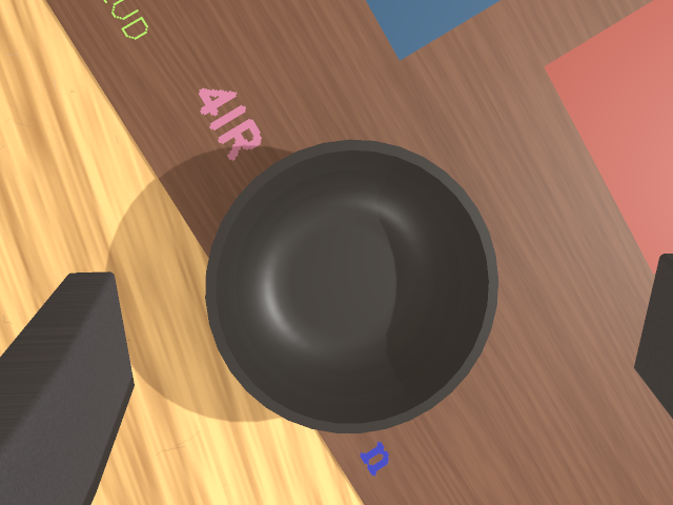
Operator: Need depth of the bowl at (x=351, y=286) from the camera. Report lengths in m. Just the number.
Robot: 0.212
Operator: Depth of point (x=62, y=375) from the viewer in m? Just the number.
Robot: 0.077
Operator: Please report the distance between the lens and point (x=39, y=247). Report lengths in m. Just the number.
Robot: 0.204
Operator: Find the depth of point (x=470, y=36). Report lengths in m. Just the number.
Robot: 0.214
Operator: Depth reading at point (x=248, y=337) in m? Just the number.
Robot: 0.199
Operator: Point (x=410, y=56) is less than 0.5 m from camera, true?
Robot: Yes
